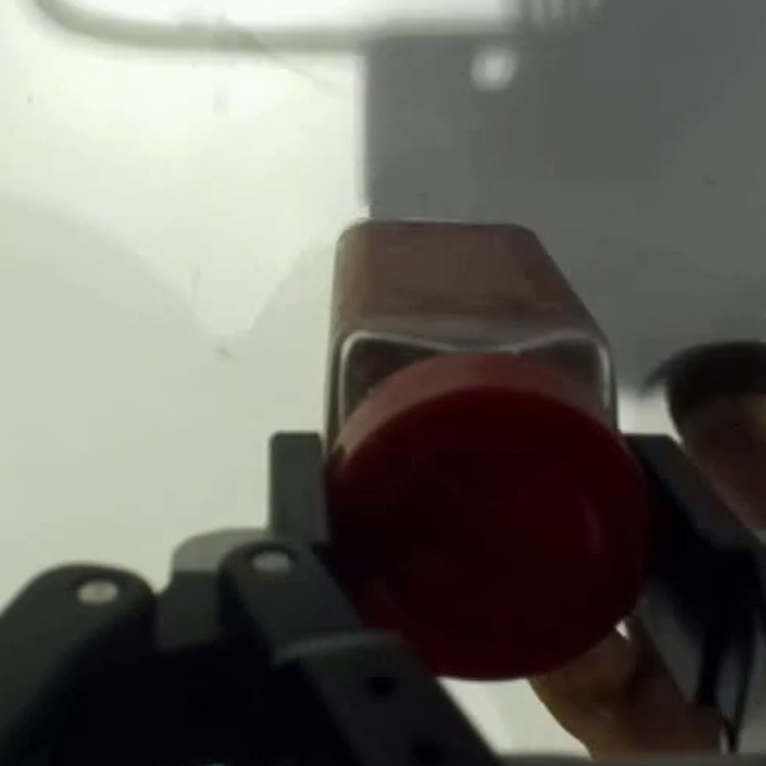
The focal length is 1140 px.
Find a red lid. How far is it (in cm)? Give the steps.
Pixel: (487, 476)
Edge pixels: (490, 355), (490, 678)
Size in the image = 678 - 355 = 323 px
Actual size ≈ 4.6 cm
Distance from the camera = focal length * actual size / size in the image = 1140 * 4.6 / 323 = 16.2 cm
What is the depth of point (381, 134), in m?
0.272
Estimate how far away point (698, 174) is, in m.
0.269
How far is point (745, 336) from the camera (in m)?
0.285
